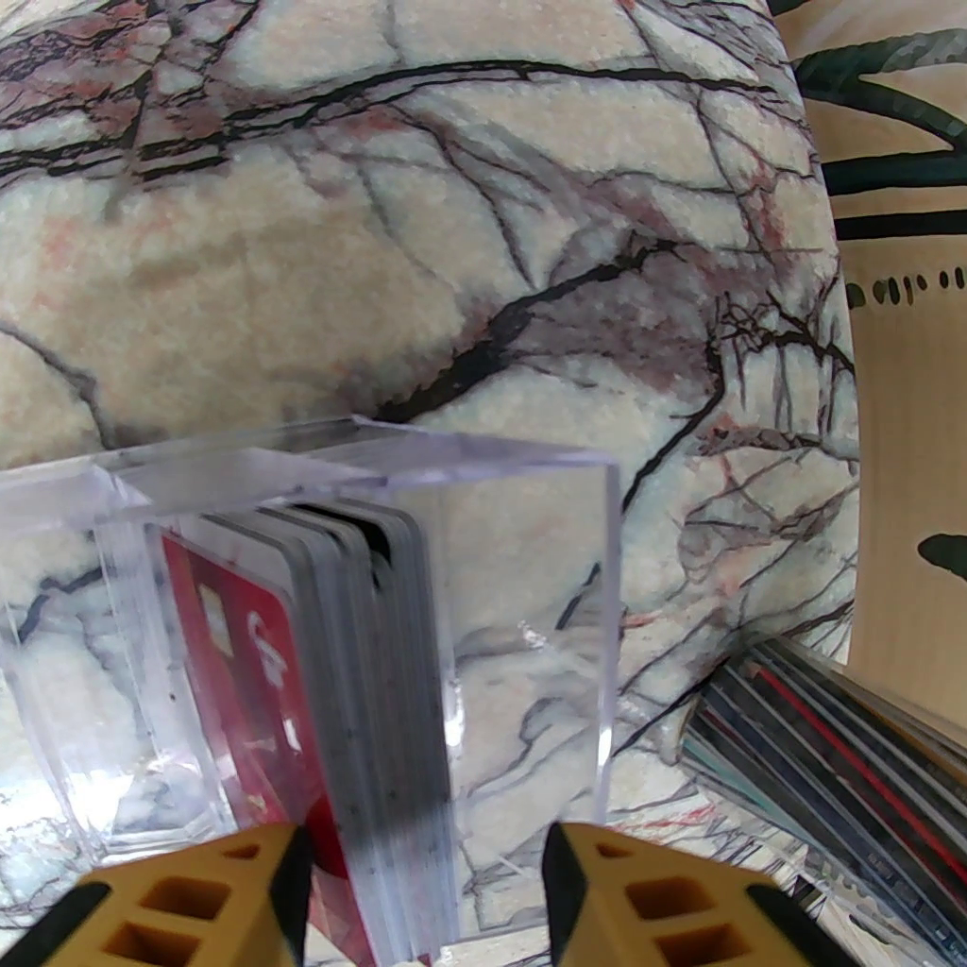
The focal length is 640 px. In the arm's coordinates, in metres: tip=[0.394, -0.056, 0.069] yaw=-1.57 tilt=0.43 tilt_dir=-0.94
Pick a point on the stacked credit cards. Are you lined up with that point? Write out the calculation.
Stacked credit cards: at (379, 680)
Going straight down, the gripper lands at: (449, 803)
Error right in the image ≈ -0.010 m
Error up in the image ≈ 0.025 m
Image right, in the arm's axes = (cos(yaw), sin(yaw)) = (cos(-1.57), sin(-1.57)) = (0.001, -1.000)
Image up, in the arm's axes = (-sin(yaw), cos(yaw)) = (1.000, 0.001)
Move = error right × image right + error up × image up = -0.010 × (0.001, -1.000) + 0.025 × (1.000, 0.001) = (0.025, 0.010) m
Goal = tip + move = (0.394, -0.056) + (0.025, 0.010) = (0.419, -0.046) m
Distance to move = √(0.025² + 0.010²) = 0.027 m
Lined up (within 0.02 m)? 0.027 ≥ 0.02, so no
